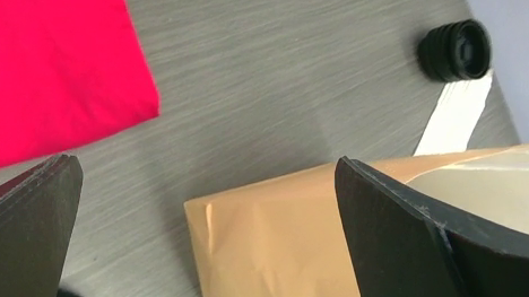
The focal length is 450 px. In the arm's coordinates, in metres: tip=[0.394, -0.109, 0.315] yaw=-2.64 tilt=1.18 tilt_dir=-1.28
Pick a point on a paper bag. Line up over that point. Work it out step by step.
Paper bag: at (269, 243)
Where the gripper would land: (62, 201)
Error right in the image: about 0.130 m
Error up in the image: about -0.035 m
Image right, in the arm's axes = (cos(yaw), sin(yaw)) = (cos(-2.64), sin(-2.64)) = (-0.877, -0.481)
Image up, in the arm's axes = (-sin(yaw), cos(yaw)) = (0.481, -0.877)
Move = error right * image right + error up * image up = 0.130 * (-0.877, -0.481) + (-0.035) * (0.481, -0.877) = (-0.131, -0.032) m
Target = tip + move = (0.394, -0.109) + (-0.131, -0.032) = (0.263, -0.141) m
Distance to move = sqrt((-0.131)^2 + (-0.032)^2) = 0.135 m
Lined up to begin with (within 0.02 m)? 0.135 >= 0.02, so no
